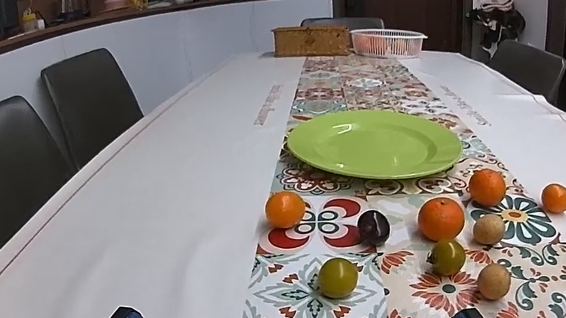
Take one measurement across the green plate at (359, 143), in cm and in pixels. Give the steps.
Real size ≈ 21.7 cm
Edge pixels: (287, 141), (461, 147)
Apparent size = √((461 - 287)² + (147 - 141)²) = 174 px
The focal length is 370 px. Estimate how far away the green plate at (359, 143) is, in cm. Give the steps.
Distance = focal length · real size / apparent size = 370 · 21.7 / 174 = 46.1 cm
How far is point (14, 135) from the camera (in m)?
0.673
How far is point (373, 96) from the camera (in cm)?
69.2
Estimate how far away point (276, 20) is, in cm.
196.2
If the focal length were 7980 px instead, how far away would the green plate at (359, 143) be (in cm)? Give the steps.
Distance = focal length · real size / apparent size = 7980 · 21.7 / 174 = 995.2 cm
